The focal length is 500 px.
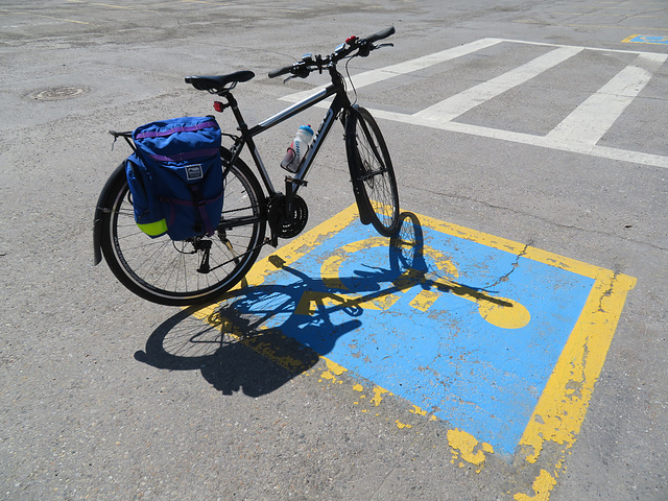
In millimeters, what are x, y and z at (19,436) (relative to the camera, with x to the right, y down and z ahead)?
(-1585, 938, 2514)

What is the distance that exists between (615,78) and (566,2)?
1594 cm

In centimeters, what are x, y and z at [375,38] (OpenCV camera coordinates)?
(30, -152, 358)

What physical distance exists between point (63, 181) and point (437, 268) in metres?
4.03

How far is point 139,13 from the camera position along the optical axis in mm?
17953

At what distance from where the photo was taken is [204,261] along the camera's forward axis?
11.3 feet

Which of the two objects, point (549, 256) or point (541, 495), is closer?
point (541, 495)

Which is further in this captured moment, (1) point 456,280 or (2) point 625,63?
(2) point 625,63

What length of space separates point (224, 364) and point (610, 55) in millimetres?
11634

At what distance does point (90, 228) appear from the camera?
172 inches

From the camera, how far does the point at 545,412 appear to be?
263 cm

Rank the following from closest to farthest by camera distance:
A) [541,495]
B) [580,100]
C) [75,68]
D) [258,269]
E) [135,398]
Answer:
1. [541,495]
2. [135,398]
3. [258,269]
4. [580,100]
5. [75,68]

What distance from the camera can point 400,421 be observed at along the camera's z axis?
102 inches

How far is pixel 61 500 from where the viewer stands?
7.28 ft

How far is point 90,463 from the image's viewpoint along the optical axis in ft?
7.81

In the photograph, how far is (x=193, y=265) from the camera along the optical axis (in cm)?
384

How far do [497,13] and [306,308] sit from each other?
18626 millimetres

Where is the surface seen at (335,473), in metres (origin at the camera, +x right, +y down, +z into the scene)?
(0.01, 1.04, 2.34)

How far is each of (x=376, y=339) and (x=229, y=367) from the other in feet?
3.01

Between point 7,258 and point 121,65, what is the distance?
7.33 m

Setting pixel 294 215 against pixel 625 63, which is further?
pixel 625 63

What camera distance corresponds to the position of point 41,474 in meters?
2.33

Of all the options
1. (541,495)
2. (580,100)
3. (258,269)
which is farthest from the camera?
(580,100)
